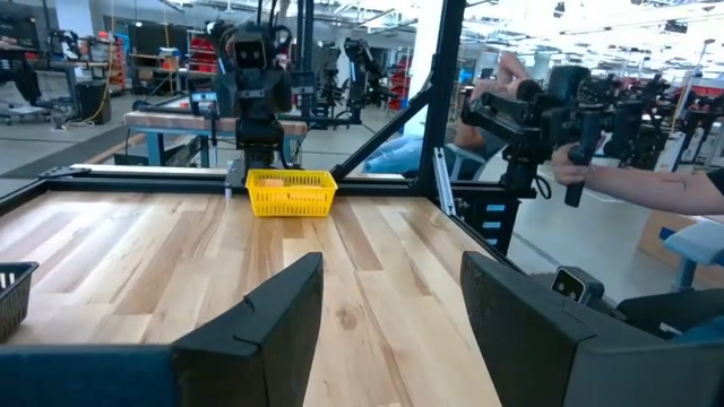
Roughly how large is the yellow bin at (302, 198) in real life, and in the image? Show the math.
True size: about 14.3 cm
Edges: (249, 193), (335, 193)
Apparent size = 335 - 249 = 86 px
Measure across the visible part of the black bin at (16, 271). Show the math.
True size: about 5.9 cm
Edges: (19, 262), (19, 326)
Apparent size = 326 - 262 = 64 px
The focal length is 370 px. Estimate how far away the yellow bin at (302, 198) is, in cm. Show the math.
Depth = focal length * true size / apparent size = 370 * 14.3 / 86 = 61.5 cm
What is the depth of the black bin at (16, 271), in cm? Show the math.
Depth = focal length * true size / apparent size = 370 * 5.9 / 64 = 34.1 cm
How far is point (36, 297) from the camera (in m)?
0.375
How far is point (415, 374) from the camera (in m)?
0.326
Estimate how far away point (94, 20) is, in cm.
370.4
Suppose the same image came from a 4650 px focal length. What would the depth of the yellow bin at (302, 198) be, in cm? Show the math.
Depth = focal length * true size / apparent size = 4650 * 14.3 / 86 = 773.2 cm
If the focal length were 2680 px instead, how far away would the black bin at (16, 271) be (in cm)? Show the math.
Depth = focal length * true size / apparent size = 2680 * 5.9 / 64 = 247.1 cm
